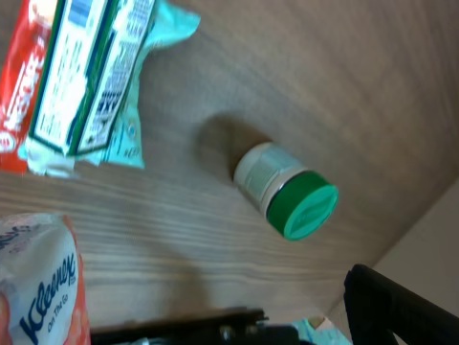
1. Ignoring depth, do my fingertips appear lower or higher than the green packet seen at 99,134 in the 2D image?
lower
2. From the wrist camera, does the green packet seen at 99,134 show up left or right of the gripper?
left
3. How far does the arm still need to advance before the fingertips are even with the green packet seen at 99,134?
3.5in
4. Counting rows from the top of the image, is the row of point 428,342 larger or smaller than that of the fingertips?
larger
